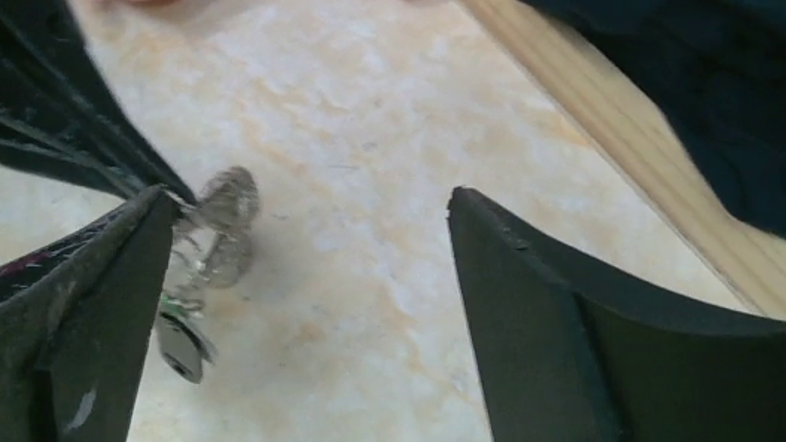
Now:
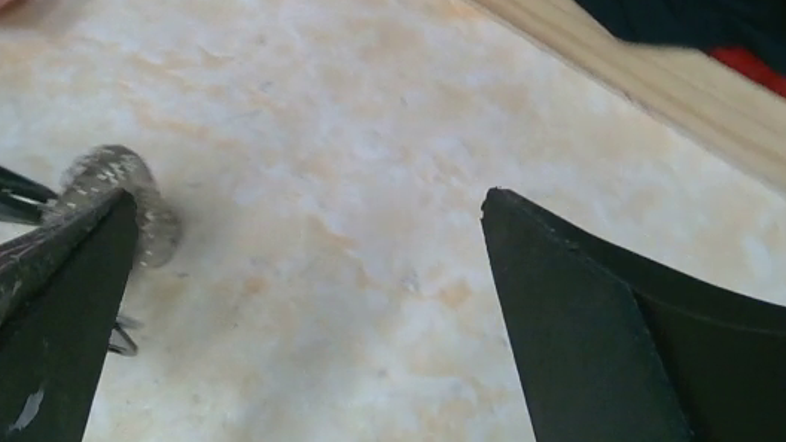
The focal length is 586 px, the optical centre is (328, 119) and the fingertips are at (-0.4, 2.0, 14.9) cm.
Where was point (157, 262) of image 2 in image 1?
[221, 283]
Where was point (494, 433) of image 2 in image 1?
out of view
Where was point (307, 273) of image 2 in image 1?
[363, 338]
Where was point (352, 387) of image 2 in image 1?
out of view
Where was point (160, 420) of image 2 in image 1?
[185, 431]
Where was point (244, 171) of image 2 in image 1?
[330, 219]
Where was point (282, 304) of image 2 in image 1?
[331, 360]
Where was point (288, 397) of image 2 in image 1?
out of view
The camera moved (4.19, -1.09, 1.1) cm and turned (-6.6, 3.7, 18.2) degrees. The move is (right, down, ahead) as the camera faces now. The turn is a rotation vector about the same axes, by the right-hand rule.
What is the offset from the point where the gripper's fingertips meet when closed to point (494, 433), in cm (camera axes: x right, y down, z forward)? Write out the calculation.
Match in image 1: out of view, so can't triangulate
Depth by eye ≈ 29.4 cm
Right of the camera ≈ 8.5 cm
Down from the camera ≈ 16.0 cm
From the fingertips = (right, down, depth) - fingertips = (8.5, 16.0, 29.4) - (-0.4, 2.0, 14.9) = (8.9, 14.0, 14.5) cm
Between the fingers? no
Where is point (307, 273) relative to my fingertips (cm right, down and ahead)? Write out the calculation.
Match in image 1: (363, 338)
Lens distortion: small
Without the rotation = (363, 338) rotated by (6.6, -3.7, -18.2) degrees = (379, 249)
Parallax in x = 379 - 307 = 72 px
Pixels from centre = 379 - 328 = 51 px
Depth = (focal length × move right - pixels from centre × move ahead) / parallax = (586 × 4.19 - 51 × 1.1) / 72 = (2455.34 - 56.1) / 72 = 2399.24 / 72 = 33.3 cm
Right of the camera = (x - centre x) × depth / focal length = (307 - 328) × 33.3 / 586 = -1.2 cm
Down from the camera = (y - centre y) × depth / focal length = (273 - 119) × 33.3 / 586 = 8.8 cm
From the fingertips = (right, down, depth) - fingertips = (-1.2, 8.8, 33.3) - (-0.4, 2.0, 14.9) = (-0.8, 6.8, 18.4) cm
Between the fingers? no
